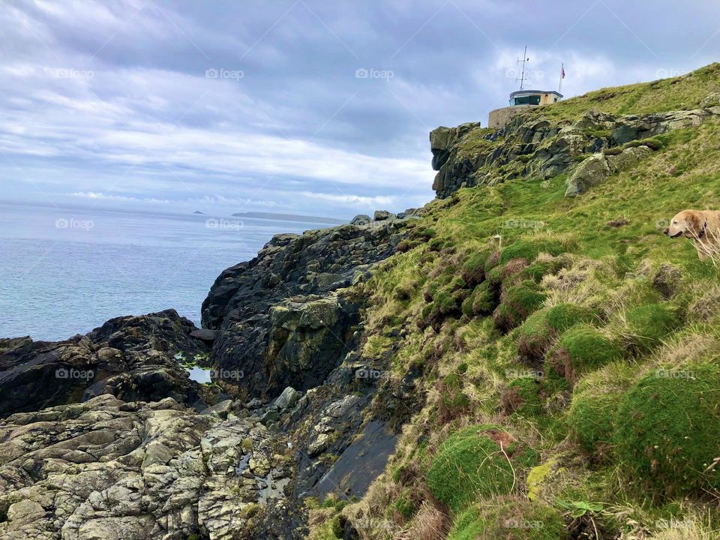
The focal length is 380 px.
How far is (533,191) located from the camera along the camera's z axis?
129 ft

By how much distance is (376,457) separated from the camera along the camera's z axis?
15461mm

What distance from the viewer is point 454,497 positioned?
7891mm

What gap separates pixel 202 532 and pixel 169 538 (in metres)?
1.34

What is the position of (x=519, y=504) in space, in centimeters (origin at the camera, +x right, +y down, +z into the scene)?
(266, 391, 633)

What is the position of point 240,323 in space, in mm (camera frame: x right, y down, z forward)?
(-18204, 8161, 57688)

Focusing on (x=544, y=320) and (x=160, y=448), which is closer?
(x=544, y=320)

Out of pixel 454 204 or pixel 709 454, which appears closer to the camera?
pixel 709 454

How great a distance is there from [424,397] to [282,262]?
169 ft

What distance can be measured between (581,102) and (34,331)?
116908 mm

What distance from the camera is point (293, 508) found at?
55.2 ft

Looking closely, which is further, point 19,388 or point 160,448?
point 19,388

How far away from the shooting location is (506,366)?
1213 cm

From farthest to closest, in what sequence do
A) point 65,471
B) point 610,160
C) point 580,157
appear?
point 580,157 → point 610,160 → point 65,471

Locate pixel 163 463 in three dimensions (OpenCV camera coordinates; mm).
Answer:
(-10760, 10555, 20719)

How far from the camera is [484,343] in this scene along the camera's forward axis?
14617mm

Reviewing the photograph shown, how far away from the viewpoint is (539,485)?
6590mm

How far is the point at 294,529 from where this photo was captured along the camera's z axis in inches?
609

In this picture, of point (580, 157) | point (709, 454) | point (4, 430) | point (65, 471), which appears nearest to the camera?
point (709, 454)

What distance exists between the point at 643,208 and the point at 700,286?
1645cm

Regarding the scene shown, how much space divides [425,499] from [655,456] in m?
5.15

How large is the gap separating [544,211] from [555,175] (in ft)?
42.5

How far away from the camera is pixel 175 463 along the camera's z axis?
67.3ft
